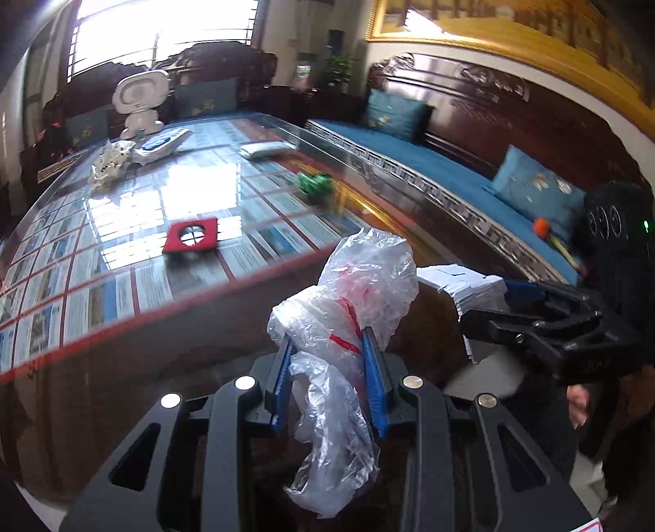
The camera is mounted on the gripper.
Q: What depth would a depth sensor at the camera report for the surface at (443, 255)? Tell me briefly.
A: 32.9 cm, roughly.
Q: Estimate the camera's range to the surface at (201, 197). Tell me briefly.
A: Roughly 35.1 cm.
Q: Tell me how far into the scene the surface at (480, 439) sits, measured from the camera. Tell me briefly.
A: Depth: 5.0 cm.
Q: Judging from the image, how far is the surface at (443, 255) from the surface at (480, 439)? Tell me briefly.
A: 31.2 cm
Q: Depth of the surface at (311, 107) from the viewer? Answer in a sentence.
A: The camera is 145.2 cm from the surface at (311, 107).
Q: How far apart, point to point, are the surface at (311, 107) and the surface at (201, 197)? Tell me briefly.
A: approx 150.4 cm
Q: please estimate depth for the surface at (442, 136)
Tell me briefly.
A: Maybe 129.0 cm.
